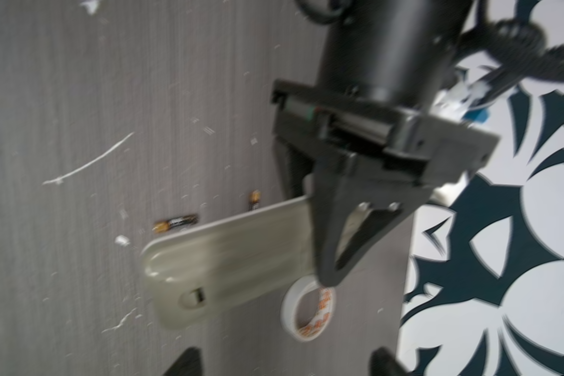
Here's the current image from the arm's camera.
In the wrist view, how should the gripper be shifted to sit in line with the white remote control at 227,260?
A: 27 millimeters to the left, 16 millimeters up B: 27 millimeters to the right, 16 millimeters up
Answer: A: 27 millimeters to the left, 16 millimeters up
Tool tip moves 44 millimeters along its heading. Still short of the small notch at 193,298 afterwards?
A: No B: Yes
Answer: A: No
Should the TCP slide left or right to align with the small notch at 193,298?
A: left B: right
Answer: A: left
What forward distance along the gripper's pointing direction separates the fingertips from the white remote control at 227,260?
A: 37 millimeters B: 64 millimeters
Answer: A: 37 millimeters
